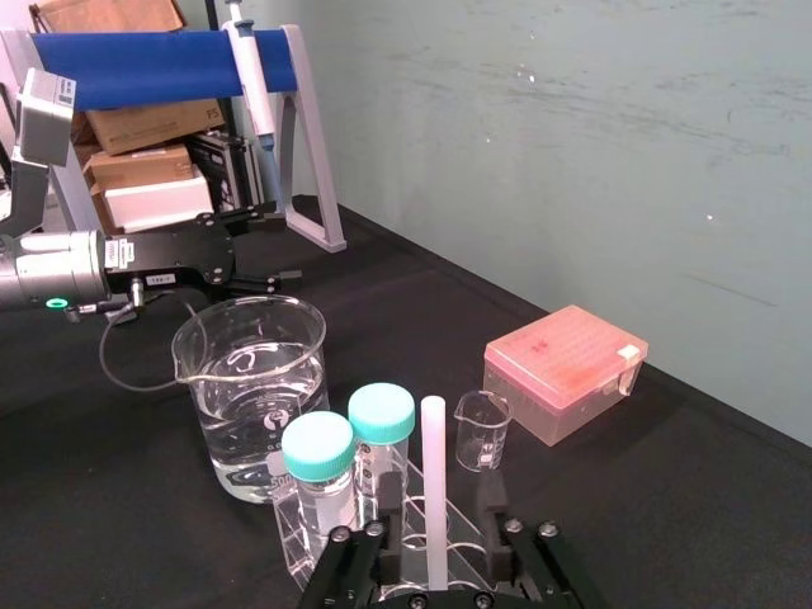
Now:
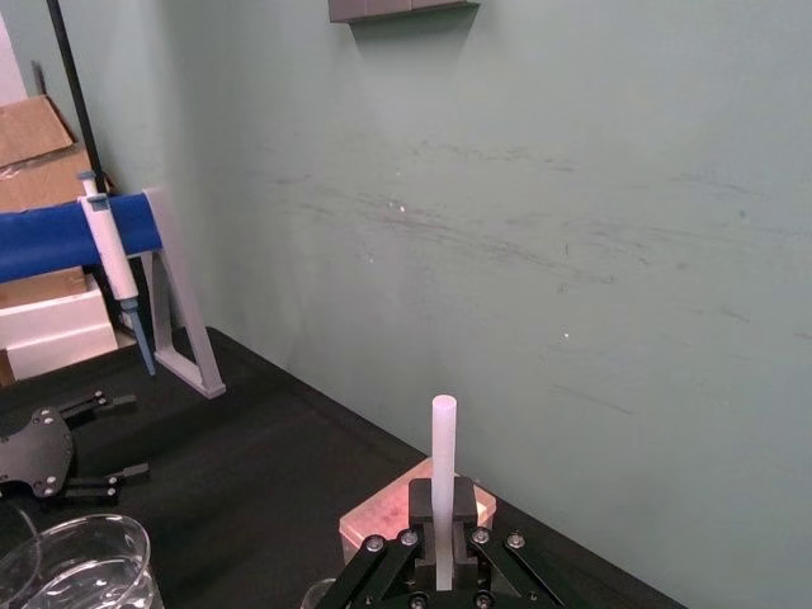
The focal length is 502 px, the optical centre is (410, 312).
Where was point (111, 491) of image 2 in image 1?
[270, 289]
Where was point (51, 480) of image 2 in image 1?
[218, 271]
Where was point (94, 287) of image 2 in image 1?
[199, 175]
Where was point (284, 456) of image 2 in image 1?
[411, 304]
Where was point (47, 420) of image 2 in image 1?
[209, 223]
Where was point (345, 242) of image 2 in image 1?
[461, 121]
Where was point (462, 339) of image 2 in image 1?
[582, 224]
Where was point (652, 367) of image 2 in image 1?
out of view
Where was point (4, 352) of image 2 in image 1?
[122, 228]
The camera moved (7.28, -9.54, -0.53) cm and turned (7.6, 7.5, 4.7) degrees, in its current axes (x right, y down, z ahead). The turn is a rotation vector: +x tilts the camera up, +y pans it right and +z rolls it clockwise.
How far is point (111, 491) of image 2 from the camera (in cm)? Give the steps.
Match in image 1: (270, 289)
Lens distortion: small
Without the rotation = (270, 289) rotated by (-7.6, -7.5, -4.7) degrees = (197, 371)
Parallax in y = 371 - 491 = -120 px
Pixels from centre = 371 - 312 = 59 px
Depth = (focal length * move down - pixels from centre * move ahead) / parallax = (502 * (-9.54) - 59 * (-0.53)) / (-120) = (-4789.08 - (-31.27)) / (-120) = -4757.81 / (-120) = 39.6 cm
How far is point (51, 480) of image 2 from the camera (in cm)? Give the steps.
Match in image 1: (218, 271)
Lens distortion: small
Without the rotation = (218, 271) rotated by (-7.6, -7.5, -4.7) degrees = (138, 357)
Parallax in y = 357 - 480 = -123 px
Pixels from centre = 357 - 312 = 45 px
Depth = (focal length * move down - pixels from centre * move ahead) / parallax = (502 * (-9.54) - 45 * (-0.53)) / (-123) = (-4789.08 - (-23.85)) / (-123) = -4765.23 / (-123) = 38.7 cm
